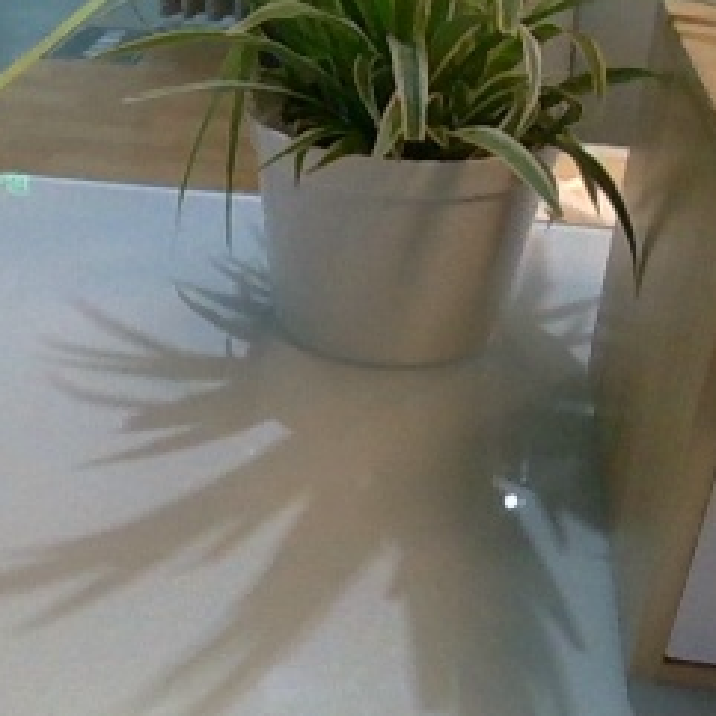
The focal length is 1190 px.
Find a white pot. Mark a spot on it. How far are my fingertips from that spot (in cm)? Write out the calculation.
Where the fingertips would meet: at (352, 647), depth ≈ 10.2 cm
White pot: at (390, 254), depth ≈ 63.2 cm
Ahead = object depth − fingertip depth = 63.2 − 10.2 = 53.0 cm
Right of the fingertips ≈ 6.7 cm
Down from the fingertips ≈ -9.8 cm
Total distance = √(ahead² + right² + down²) = √(53.0² + 6.7² + (-9.8)²) = 54.3 cm
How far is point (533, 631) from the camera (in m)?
0.496
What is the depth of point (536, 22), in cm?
59.1
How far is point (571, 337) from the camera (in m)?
0.723
